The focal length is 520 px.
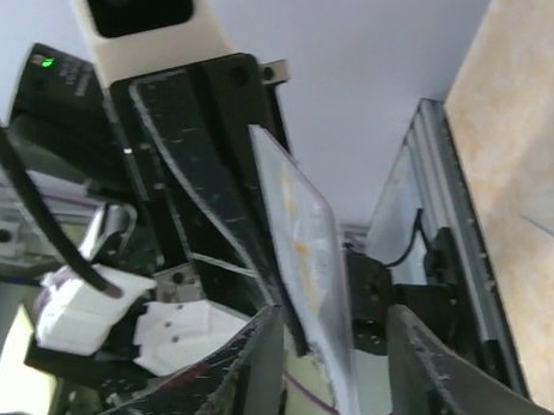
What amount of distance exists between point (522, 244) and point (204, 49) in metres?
0.313

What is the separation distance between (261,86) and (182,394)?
0.158 m

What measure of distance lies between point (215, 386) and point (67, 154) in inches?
9.52

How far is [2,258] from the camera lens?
0.844 meters

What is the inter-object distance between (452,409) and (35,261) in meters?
0.831

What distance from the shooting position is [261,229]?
19.8 centimetres

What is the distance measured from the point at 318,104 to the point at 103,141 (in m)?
0.456

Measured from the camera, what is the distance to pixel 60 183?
80.7cm

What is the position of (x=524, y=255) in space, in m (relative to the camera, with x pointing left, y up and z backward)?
(-0.208, -0.040, -0.408)

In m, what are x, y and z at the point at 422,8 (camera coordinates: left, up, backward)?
(-0.172, 0.233, -0.604)

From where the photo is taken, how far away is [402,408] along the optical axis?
0.110m

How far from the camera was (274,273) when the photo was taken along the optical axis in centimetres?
18.9

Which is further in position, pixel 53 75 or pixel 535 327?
pixel 535 327

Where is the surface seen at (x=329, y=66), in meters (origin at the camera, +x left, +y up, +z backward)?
(-0.069, 0.179, -0.667)

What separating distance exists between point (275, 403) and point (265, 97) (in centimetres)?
13.4

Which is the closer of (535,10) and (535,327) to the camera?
(535,327)

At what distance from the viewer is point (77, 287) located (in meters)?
0.441

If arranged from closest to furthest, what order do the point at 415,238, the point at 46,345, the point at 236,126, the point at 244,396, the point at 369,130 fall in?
the point at 244,396 < the point at 236,126 < the point at 46,345 < the point at 415,238 < the point at 369,130

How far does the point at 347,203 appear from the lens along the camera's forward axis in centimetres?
85.5

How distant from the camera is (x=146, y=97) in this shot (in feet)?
0.696

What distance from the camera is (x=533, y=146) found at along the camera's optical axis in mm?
413

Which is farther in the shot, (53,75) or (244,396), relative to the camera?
(53,75)

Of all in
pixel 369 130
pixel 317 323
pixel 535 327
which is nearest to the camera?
pixel 317 323
